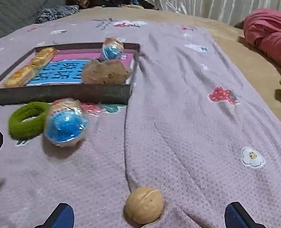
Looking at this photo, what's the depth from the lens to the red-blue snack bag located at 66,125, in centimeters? Approximately 19.1 centimeters
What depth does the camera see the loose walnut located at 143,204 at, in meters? Approximately 0.148 meters
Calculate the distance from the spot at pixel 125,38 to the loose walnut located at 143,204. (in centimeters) Approximately 54.1 centimeters
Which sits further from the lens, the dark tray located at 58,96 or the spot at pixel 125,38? The spot at pixel 125,38
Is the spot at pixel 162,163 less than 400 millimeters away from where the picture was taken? Yes
